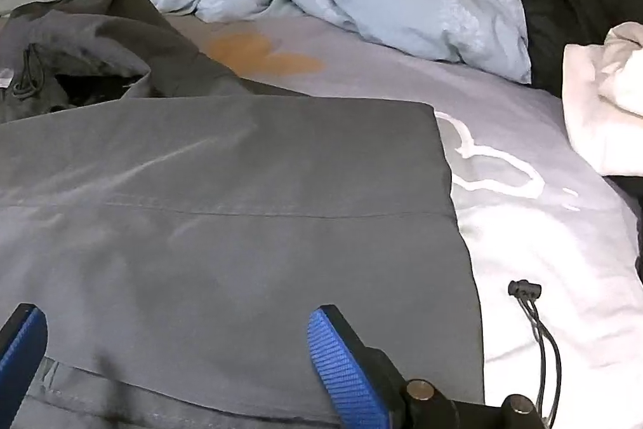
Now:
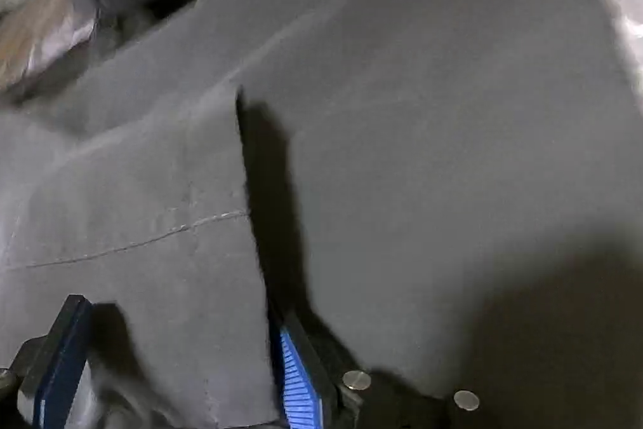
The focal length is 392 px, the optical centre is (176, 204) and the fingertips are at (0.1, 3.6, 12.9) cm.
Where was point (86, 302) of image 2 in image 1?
[37, 311]
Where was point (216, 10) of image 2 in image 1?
[138, 110]
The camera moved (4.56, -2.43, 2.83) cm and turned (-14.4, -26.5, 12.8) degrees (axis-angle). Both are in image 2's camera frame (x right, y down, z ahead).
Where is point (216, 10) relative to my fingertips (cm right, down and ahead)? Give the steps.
In image 1: (138, 110)
Lens distortion: too large to triangulate
Depth ≈ 20.1 cm
Right of the camera ≈ 2.3 cm
Down from the camera ≈ -10.9 cm
Offset = (right, down, depth) − fingertips = (2.3, -10.9, 20.1) − (0.1, 3.6, 12.9) = (2.2, -14.5, 7.2) cm
Would closing now pinch that exact spot? no
